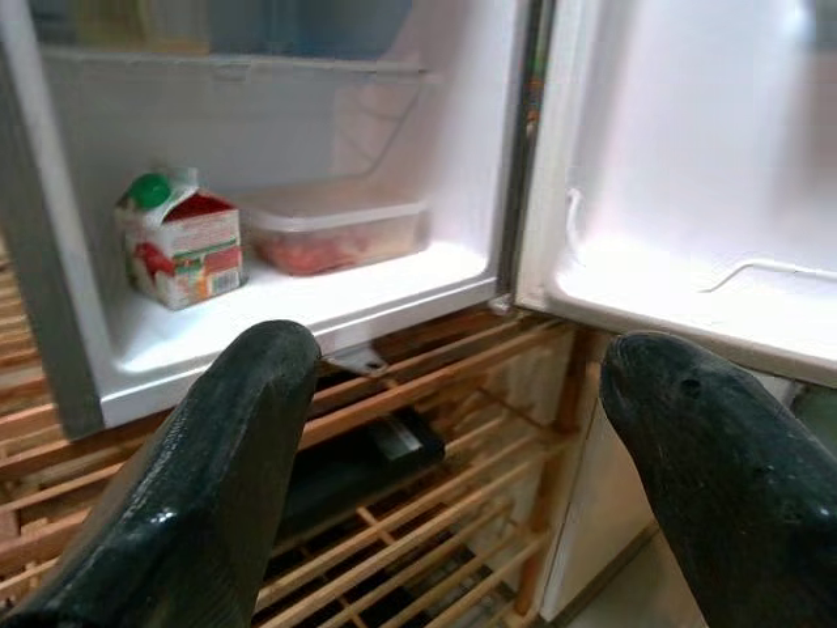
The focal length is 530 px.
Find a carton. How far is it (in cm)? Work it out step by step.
Location: (181, 241)
Opposite edges: (168, 172), (195, 304)
Size in the image = √((195 − 168)² + (304 − 172)²) = 135 px
Physical size ≈ 10.9 cm
Depth = focal length × physical size ÷ size in the image = 530 × 10.9 ÷ 135 = 42.8 cm
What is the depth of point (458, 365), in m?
0.482
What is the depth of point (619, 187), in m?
0.463
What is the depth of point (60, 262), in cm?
30.0
